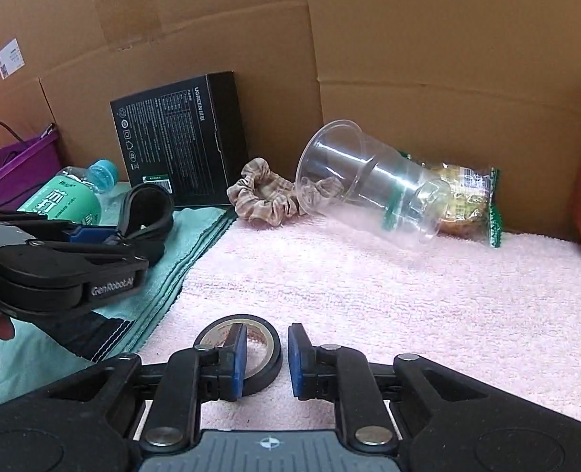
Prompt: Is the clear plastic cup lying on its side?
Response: Yes, it's tipped over.

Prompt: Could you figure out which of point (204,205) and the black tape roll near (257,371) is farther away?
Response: point (204,205)

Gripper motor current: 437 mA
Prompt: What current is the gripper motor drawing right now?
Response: The gripper motor is drawing 437 mA.

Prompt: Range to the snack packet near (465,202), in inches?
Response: 7.5 inches

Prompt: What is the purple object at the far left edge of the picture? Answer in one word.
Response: Basket

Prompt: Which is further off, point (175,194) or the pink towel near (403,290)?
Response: point (175,194)

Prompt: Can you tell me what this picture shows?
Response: A robot gripper reaches over a pink towel holding a roll of black tape, with a scrunchie, a tipped clear cup, a snack packet and a black box near a cardboard wall behind.

